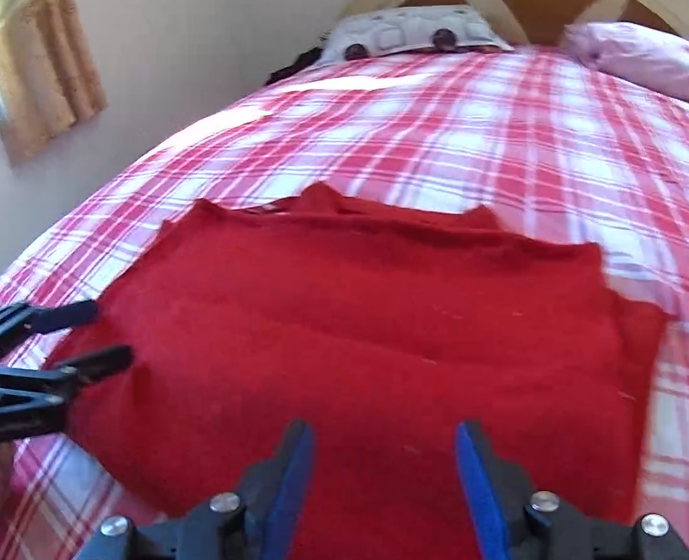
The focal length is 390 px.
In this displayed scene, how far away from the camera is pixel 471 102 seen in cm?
56.9

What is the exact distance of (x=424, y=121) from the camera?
512 millimetres

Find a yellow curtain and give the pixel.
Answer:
(41, 29)

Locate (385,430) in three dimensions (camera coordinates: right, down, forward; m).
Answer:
(0.017, 0.065, 0.156)

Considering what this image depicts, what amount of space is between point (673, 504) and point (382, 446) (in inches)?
5.87

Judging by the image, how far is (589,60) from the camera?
0.81 m

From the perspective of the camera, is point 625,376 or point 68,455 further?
point 68,455

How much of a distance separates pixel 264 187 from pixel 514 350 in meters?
0.32

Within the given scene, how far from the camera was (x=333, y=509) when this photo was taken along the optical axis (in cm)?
14.1

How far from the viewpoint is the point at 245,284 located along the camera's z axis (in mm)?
265

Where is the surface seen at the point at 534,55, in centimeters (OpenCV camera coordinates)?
(54.7, -71.3, 92.9)

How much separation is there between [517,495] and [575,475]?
0.08 meters

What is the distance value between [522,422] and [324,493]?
0.298 ft

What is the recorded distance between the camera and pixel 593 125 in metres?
0.46

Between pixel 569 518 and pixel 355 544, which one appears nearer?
pixel 569 518

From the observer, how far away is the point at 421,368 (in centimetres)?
18.1

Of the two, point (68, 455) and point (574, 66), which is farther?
point (574, 66)

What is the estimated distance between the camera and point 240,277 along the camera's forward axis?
27.2cm
